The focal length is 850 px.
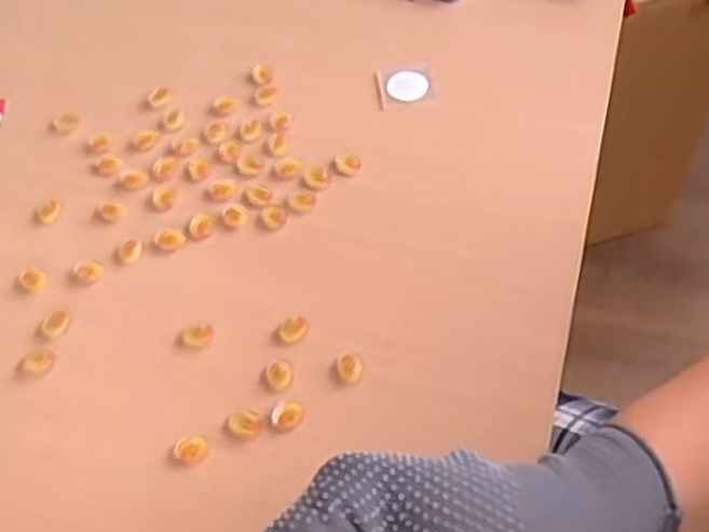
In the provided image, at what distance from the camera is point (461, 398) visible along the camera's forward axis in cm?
37.1

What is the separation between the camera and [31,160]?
470mm

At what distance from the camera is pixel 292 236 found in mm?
427

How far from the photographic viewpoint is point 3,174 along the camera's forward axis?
46.5 cm

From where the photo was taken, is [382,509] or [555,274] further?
[555,274]

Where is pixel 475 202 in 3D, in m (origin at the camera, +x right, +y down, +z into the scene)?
(0.062, -0.032, 0.432)

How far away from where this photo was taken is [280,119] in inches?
18.52

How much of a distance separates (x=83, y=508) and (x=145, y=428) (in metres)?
0.04

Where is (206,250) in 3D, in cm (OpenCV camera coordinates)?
(-7.2, -0.7, 42.5)

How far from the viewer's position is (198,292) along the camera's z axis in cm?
40.9

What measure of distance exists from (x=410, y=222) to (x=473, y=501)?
19.3 centimetres

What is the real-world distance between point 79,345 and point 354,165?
0.532 ft

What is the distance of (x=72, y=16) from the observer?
540mm

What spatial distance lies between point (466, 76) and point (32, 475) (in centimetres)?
29.8

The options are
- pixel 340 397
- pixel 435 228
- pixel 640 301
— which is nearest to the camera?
pixel 340 397

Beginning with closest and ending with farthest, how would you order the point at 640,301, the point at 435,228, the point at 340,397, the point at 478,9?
the point at 340,397
the point at 435,228
the point at 478,9
the point at 640,301

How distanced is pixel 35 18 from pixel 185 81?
116 mm

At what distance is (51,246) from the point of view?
0.44m

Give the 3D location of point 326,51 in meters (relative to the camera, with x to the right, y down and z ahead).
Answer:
(-0.016, -0.124, 0.495)

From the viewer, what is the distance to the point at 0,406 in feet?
1.26

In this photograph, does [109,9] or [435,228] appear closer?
[435,228]

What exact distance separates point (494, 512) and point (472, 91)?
27.7cm
